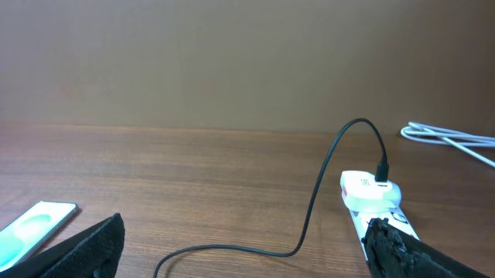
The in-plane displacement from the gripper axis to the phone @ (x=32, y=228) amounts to 292 millimetres to the left and 182 millimetres down.
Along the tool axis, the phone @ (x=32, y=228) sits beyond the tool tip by 183 millimetres.
